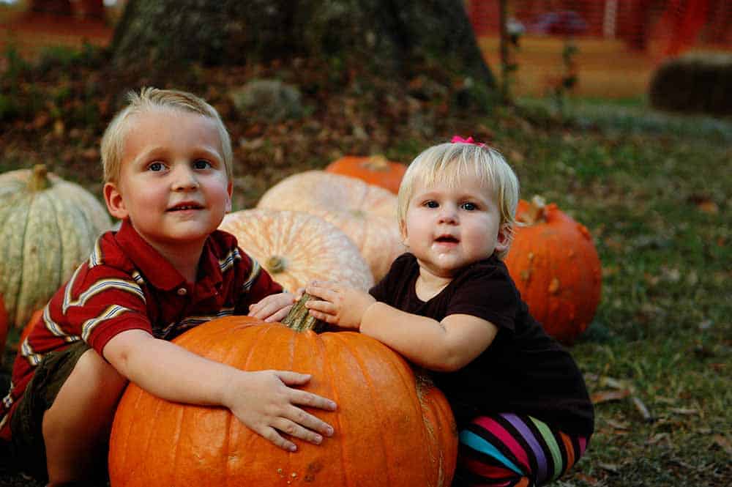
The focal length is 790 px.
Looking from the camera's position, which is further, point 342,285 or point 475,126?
point 475,126

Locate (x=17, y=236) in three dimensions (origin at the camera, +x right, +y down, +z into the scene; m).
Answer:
(-1.73, -0.03, 3.92)

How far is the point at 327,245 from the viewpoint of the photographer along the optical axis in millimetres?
3643

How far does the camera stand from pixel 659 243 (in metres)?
6.07

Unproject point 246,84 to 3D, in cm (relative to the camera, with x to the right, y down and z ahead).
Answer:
(-110, -147, 727)

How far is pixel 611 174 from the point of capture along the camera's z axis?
797cm

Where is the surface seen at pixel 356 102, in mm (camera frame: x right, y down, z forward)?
(-94, -1341, 7477)

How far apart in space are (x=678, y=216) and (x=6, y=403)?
583cm

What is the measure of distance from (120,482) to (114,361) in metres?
0.33

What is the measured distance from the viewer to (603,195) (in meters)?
7.38

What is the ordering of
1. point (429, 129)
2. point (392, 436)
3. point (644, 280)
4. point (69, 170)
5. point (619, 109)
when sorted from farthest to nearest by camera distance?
point (619, 109) > point (429, 129) > point (69, 170) > point (644, 280) > point (392, 436)

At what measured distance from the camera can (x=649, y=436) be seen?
3248mm

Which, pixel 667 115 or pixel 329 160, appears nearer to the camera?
pixel 329 160

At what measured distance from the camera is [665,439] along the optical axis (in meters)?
3.22

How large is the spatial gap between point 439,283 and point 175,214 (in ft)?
2.78

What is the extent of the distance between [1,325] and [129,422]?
142 cm

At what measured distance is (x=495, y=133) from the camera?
26.0ft

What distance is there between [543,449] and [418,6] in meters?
6.62

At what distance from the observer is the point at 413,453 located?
2.10 m

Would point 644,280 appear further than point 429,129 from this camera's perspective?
No

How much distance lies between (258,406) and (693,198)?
6501mm

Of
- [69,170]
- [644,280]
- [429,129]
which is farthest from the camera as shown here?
[429,129]

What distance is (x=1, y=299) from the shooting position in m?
3.36
